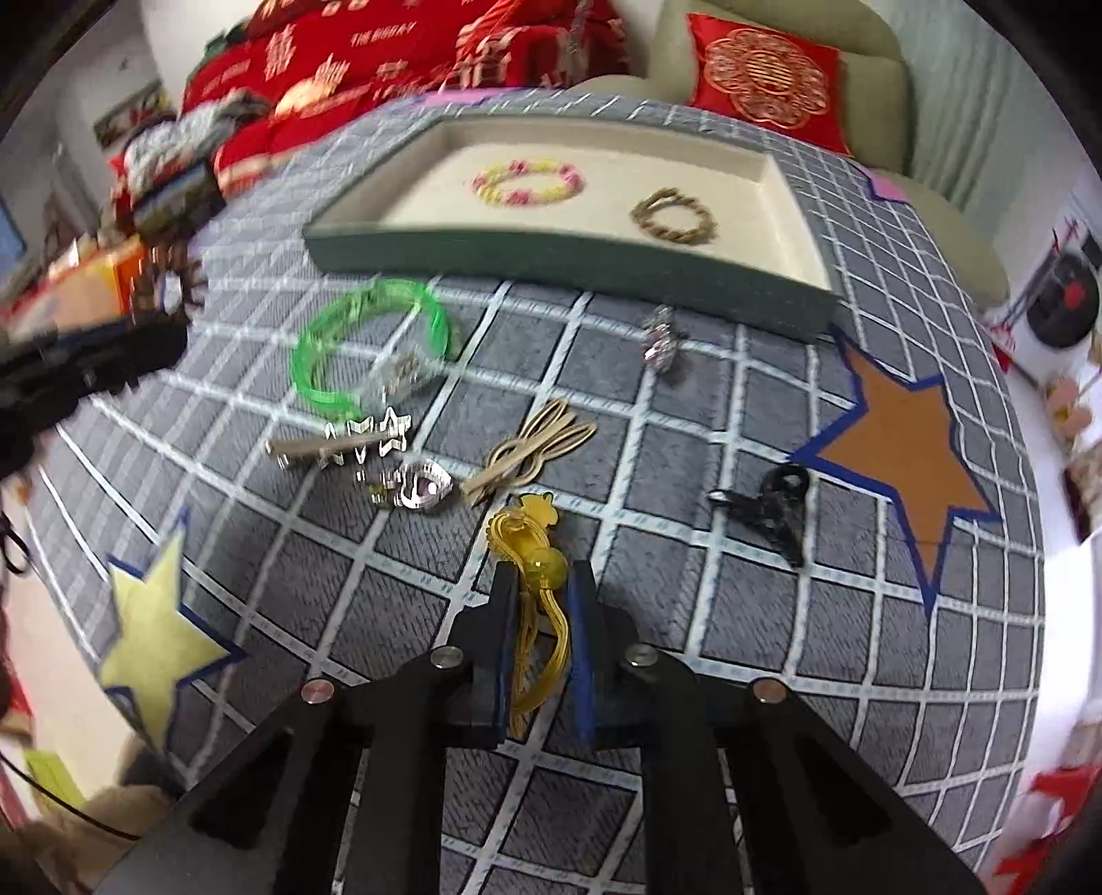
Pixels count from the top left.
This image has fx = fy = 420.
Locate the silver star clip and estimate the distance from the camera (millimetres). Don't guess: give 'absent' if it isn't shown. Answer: (345, 441), 156 millimeters
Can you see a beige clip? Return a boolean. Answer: True
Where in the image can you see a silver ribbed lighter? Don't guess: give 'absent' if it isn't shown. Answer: absent
